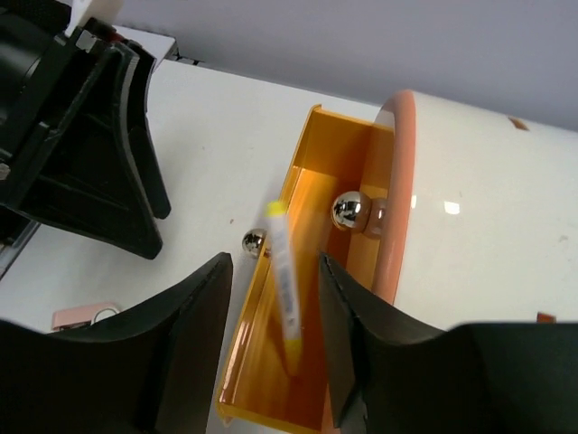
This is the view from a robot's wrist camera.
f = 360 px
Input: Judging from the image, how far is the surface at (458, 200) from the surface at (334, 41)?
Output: Approx. 45.8 cm.
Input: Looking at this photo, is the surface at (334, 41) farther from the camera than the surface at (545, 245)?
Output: Yes.
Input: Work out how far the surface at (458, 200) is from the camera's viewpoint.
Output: Approx. 14.0 cm.
